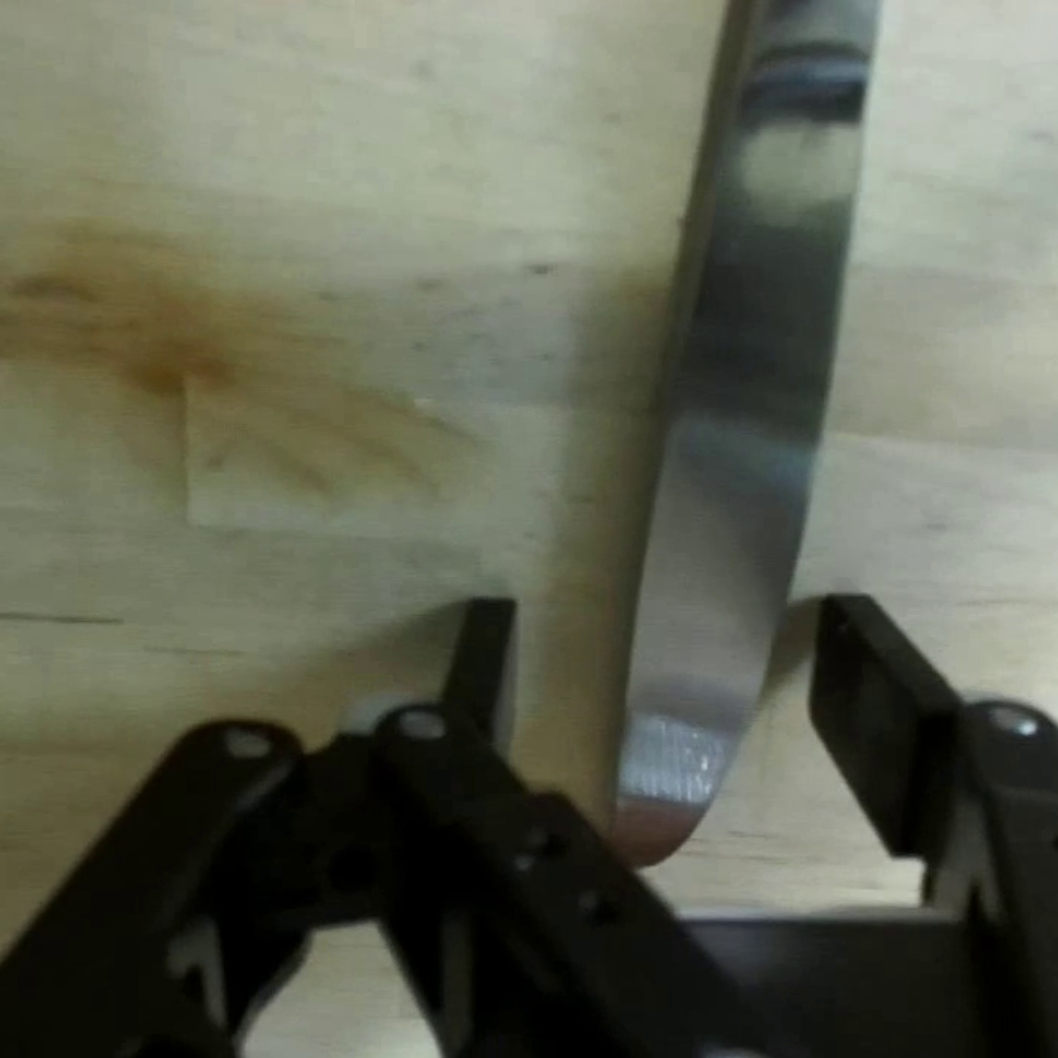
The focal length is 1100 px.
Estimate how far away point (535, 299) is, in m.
0.14
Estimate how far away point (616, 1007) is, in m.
0.07
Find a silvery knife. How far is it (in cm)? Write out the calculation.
Pixel: (750, 346)
Opposite edges: (662, 417), (820, 441)
Apparent size = sqrt((820 - 662)^2 + (441 - 417)^2) = 160 px
True size ≈ 2.2 cm
Distance from the camera = focal length * true size / apparent size = 1100 * 2.2 / 160 = 15.1 cm
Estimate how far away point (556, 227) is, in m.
0.13
